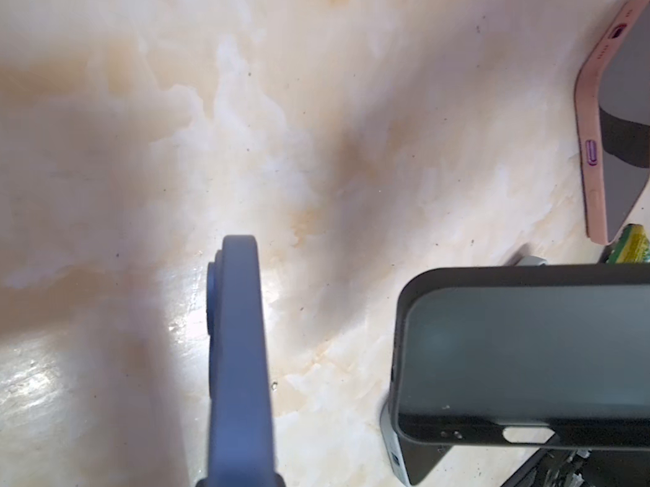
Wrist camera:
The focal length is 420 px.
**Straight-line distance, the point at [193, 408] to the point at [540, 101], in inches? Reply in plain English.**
Close to 9.2 inches.

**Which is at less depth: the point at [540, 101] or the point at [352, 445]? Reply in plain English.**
It's the point at [352, 445].

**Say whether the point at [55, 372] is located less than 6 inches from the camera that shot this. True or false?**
True

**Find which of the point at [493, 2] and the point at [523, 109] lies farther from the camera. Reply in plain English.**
That would be the point at [523, 109].

